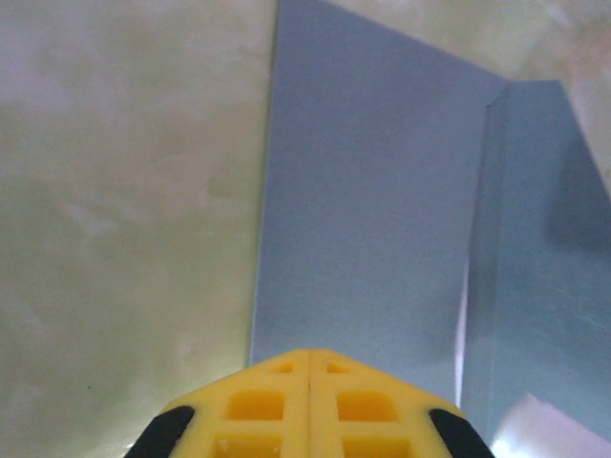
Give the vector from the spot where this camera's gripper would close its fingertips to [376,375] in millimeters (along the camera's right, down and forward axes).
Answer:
(13, 0, -19)

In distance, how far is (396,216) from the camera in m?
0.134

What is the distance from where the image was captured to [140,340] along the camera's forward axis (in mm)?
97

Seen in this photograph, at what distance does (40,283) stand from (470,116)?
155mm

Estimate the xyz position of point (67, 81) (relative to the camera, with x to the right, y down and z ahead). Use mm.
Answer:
(-57, -35, 88)

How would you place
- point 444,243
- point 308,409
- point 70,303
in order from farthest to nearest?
point 444,243 → point 70,303 → point 308,409

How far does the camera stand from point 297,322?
11.7cm

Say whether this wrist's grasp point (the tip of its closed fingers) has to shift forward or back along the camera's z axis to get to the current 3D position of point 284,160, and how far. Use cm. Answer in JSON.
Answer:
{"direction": "forward", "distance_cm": 1.9}

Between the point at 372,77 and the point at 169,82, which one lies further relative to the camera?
the point at 372,77

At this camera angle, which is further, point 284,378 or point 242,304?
point 242,304

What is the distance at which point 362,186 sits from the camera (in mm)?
128

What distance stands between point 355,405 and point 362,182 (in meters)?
0.075

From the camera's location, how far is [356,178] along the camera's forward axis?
4.98 inches

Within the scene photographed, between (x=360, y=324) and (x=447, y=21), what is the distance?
121mm

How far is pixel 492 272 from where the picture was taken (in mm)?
158

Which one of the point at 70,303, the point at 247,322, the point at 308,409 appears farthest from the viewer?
the point at 247,322

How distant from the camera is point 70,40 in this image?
0.088m

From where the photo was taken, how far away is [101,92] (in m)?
0.092

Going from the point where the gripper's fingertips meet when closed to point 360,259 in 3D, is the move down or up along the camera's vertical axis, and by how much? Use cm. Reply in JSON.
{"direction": "up", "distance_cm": 1.9}

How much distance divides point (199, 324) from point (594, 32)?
0.781ft

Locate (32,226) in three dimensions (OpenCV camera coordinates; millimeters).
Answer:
(-63, 0, 86)

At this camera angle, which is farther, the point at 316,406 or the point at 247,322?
the point at 247,322

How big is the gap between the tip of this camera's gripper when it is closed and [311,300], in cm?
2.5

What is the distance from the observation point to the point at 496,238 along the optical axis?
159 mm

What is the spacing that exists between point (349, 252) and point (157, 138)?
68mm

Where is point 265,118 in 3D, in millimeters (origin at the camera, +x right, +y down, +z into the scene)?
(-12, -33, 111)

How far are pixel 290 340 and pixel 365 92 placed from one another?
0.281 ft
